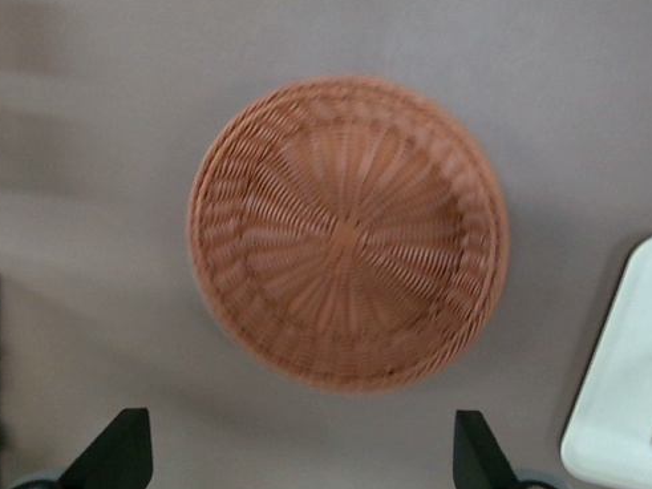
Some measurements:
[INFO] lens-to-spot at (391, 269) distance: 499 millimeters
[INFO] which nearer the spot at (385, 376) vs the spot at (20, 372): the spot at (385, 376)
[INFO] distance from the spot at (37, 172) to the spot at (583, 138): 558 millimeters
[INFO] farthest of the spot at (583, 138) and the spot at (37, 172): the spot at (37, 172)
[INFO] the spot at (271, 101) camera depth: 445 millimeters
[INFO] lens-to-spot at (247, 41) distance: 490 millimeters
[INFO] distance the spot at (391, 269) to the spot at (385, 376): 103 millimeters
